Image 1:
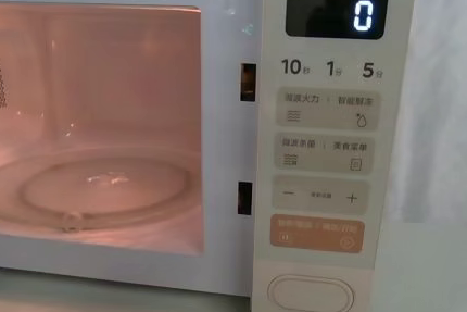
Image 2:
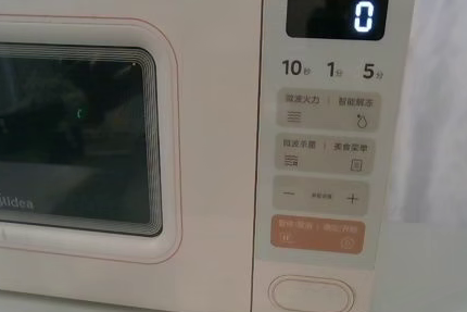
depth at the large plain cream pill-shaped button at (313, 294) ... 28.9 cm
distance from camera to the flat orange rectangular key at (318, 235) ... 27.3 cm
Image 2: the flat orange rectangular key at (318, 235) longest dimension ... 5.8 cm
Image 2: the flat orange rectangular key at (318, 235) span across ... 2.2 cm
